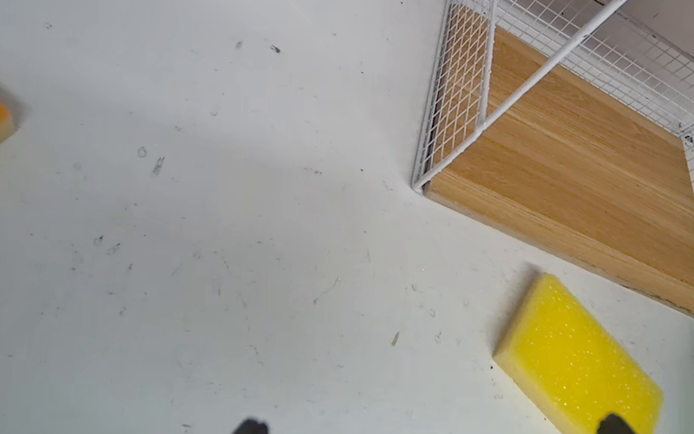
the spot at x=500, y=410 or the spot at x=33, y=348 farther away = spot at x=500, y=410
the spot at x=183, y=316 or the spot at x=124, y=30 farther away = spot at x=124, y=30
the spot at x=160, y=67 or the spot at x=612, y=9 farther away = spot at x=160, y=67
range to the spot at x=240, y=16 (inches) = 14
